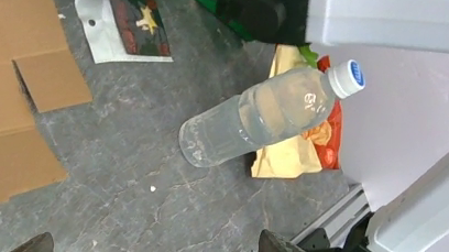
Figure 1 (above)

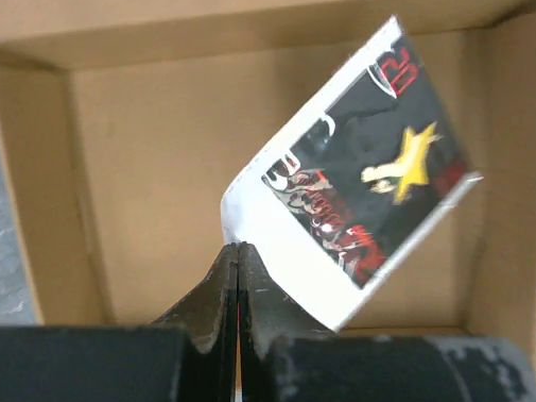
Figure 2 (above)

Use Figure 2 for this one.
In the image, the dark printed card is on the right.
